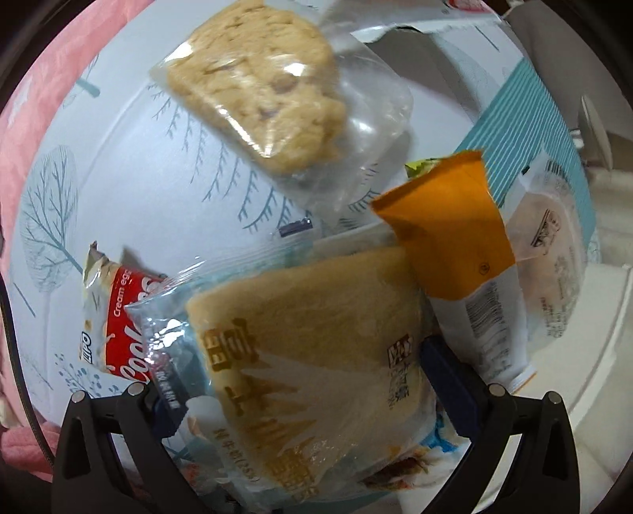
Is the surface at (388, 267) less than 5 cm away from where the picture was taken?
No.
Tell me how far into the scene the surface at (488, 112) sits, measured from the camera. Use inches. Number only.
4.1
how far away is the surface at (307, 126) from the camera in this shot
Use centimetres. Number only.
7.2
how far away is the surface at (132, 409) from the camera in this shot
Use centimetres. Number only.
5.3
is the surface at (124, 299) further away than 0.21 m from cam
No.
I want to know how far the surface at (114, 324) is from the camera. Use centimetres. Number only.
8.5
